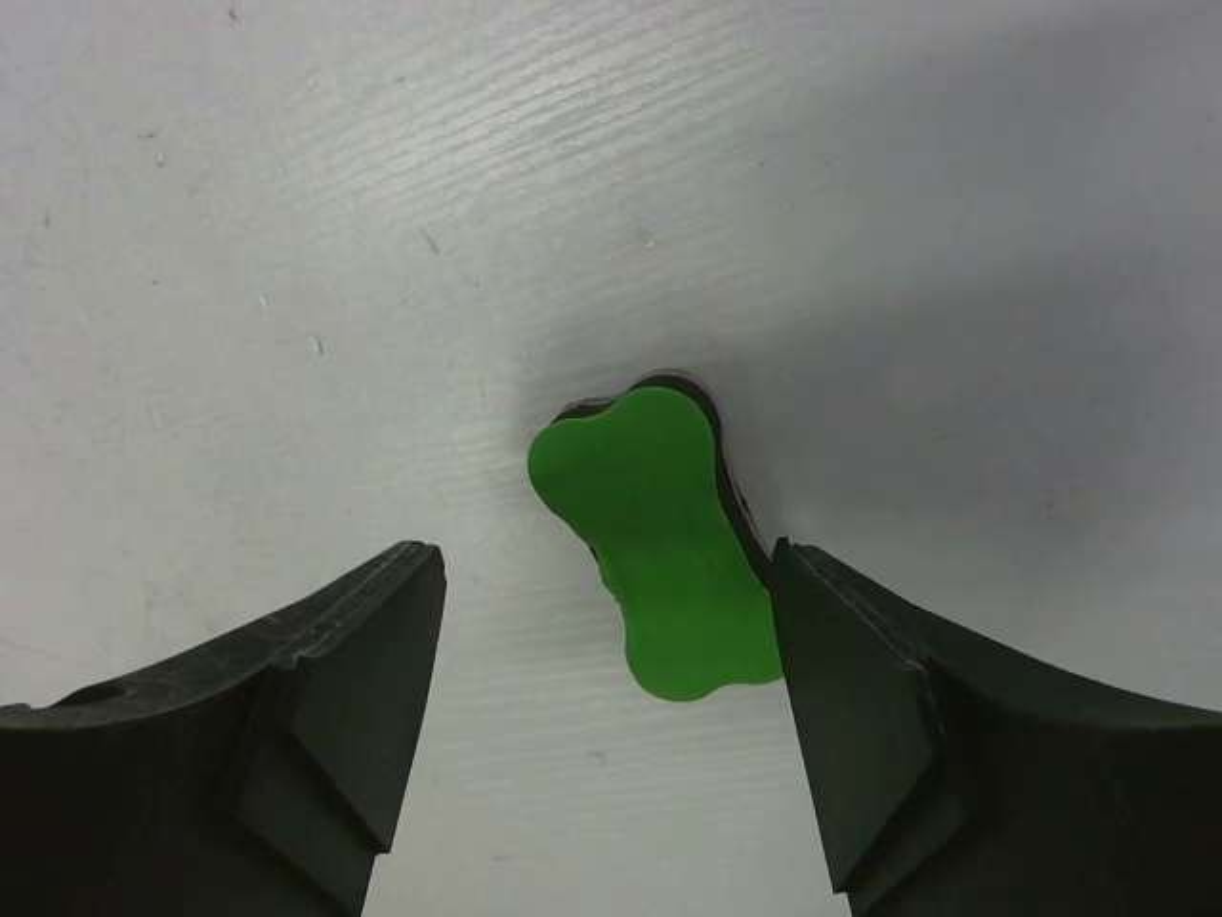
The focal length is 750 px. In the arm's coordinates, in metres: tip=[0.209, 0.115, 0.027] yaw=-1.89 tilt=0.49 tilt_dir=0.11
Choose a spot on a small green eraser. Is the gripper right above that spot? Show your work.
Small green eraser: pixel (659, 543)
Spot straight below the gripper: (599, 534)
Error right in the image ≈ 0.013 m
Error up in the image ≈ 0.000 m
Image right, in the arm's axes = (cos(yaw), sin(yaw)) = (cos(-1.89), sin(-1.89)) = (-0.314, -0.949)
Image up, in the arm's axes = (-sin(yaw), cos(yaw)) = (0.949, -0.314)
Move = error right · image right + error up · image up = 0.013 · (-0.314, -0.949) + 0.000 · (0.949, -0.314) = (-0.004, -0.012) m
New position = tip + move = (0.209, 0.115) + (-0.004, -0.012) = (0.205, 0.103) m
Length of the move = √((-0.004)² + (-0.012)²) = 0.013 m
Lined up (within 0.02 m)? 0.013 < 0.02, so yes
